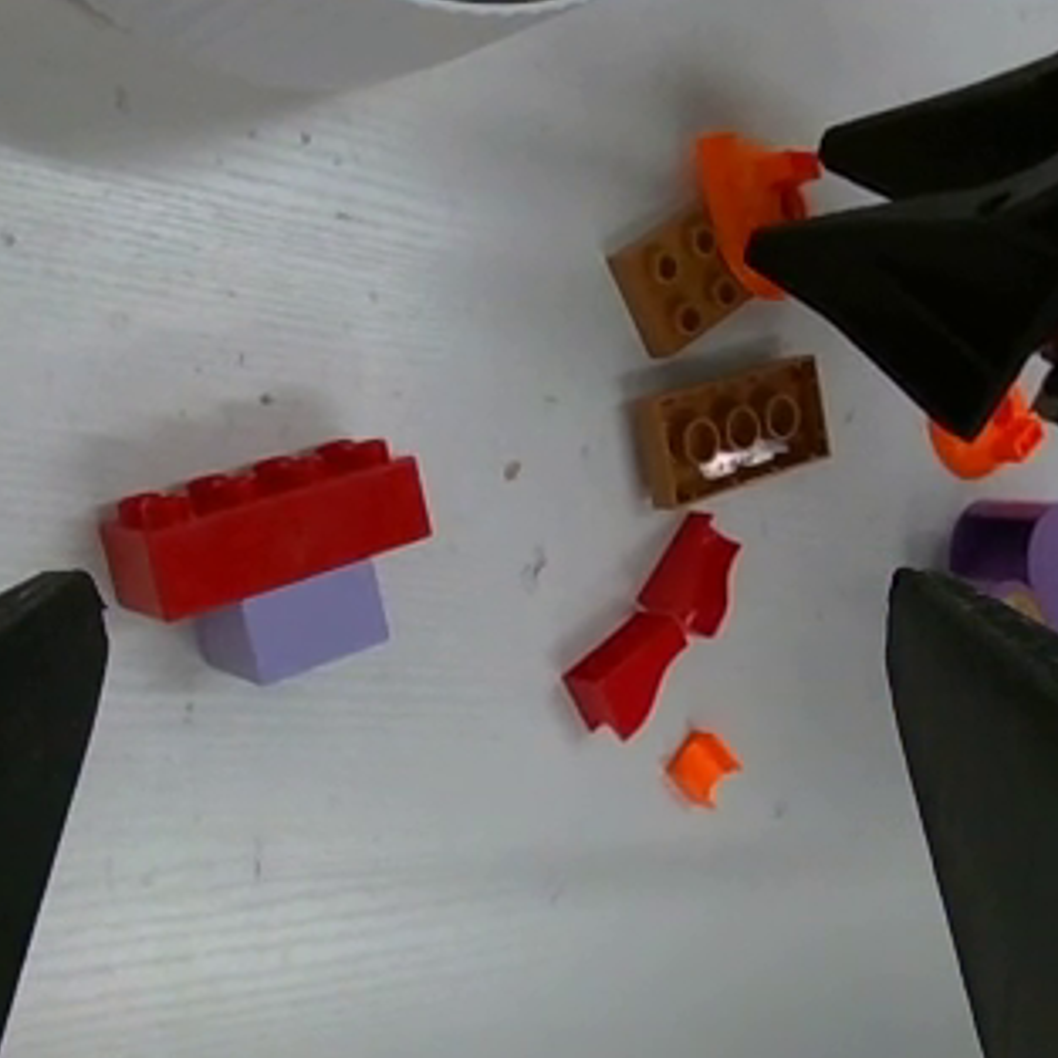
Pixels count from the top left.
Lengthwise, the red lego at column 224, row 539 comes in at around 69 millimeters.
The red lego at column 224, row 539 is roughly 26 millimeters across.
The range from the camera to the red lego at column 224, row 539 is 271 millimeters.
